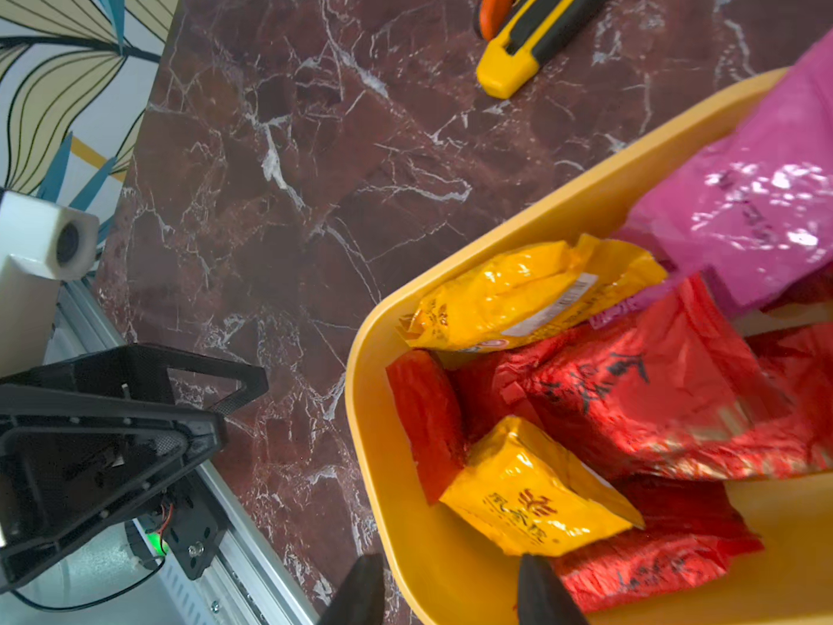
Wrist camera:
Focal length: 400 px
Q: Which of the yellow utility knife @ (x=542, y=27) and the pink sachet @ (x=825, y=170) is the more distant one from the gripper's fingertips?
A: yellow utility knife
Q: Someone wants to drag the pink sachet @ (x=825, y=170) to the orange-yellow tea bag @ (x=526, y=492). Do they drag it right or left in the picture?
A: left
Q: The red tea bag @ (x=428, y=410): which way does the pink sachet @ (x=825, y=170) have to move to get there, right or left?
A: left
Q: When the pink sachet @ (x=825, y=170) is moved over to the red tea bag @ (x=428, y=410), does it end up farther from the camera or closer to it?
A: farther
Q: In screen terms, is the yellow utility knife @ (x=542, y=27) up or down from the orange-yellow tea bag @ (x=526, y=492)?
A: up
